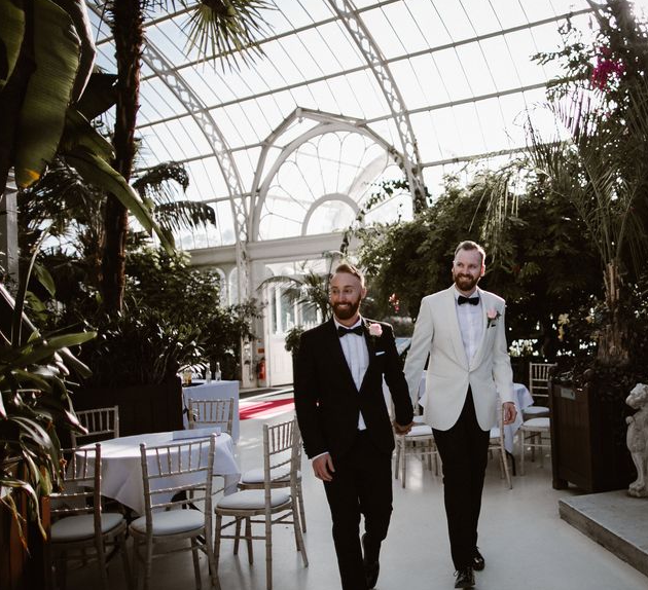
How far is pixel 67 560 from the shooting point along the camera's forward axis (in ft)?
13.5

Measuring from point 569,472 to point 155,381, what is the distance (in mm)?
3842

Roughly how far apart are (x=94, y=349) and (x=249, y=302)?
1168 cm

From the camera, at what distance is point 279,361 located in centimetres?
1950

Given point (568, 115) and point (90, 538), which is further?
point (568, 115)

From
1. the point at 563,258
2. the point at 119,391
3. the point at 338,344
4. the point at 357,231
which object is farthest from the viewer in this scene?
the point at 357,231

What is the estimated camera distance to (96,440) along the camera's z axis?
5914mm

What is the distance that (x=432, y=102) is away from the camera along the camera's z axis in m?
15.4

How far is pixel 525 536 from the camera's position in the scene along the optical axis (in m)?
4.64

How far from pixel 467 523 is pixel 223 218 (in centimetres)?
1728

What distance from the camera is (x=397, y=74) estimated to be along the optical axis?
15.4 m

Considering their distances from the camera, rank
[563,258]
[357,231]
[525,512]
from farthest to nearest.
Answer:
1. [357,231]
2. [563,258]
3. [525,512]

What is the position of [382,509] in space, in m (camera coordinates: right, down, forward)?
(0.27, 1.00, 3.27)

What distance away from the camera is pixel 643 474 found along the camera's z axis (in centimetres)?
494

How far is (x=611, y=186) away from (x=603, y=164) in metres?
0.19

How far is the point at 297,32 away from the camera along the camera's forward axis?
1552cm

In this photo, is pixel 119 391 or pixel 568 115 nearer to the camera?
pixel 568 115

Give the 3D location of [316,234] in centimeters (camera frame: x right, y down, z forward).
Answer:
(-20, -156, 1829)

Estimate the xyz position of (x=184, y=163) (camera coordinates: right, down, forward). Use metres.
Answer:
(-3.98, -3.74, 20.07)

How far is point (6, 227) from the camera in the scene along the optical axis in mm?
6565

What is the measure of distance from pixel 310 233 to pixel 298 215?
0.58 meters

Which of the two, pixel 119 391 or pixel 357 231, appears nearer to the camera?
pixel 119 391

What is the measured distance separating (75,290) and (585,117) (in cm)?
929
